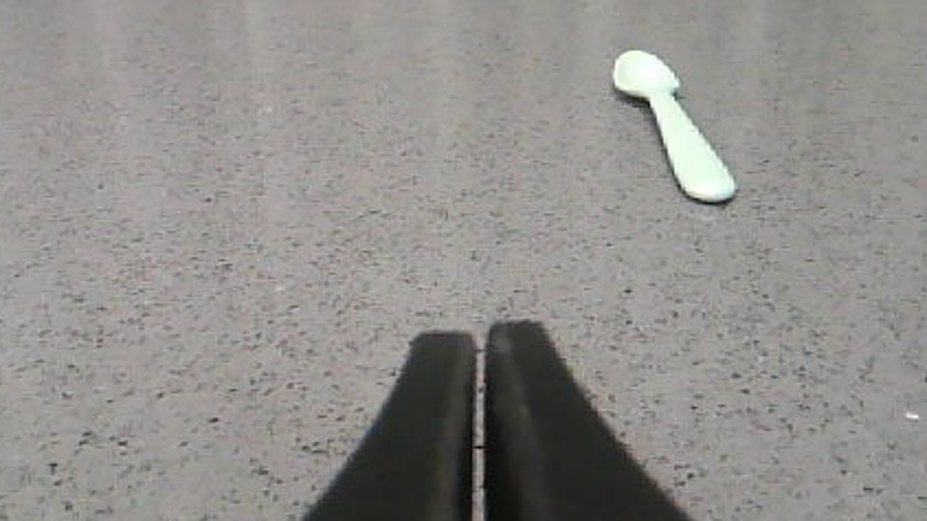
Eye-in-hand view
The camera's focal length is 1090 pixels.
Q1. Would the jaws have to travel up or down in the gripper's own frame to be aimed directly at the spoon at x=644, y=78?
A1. down

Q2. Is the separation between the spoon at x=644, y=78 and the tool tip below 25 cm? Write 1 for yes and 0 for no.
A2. 0

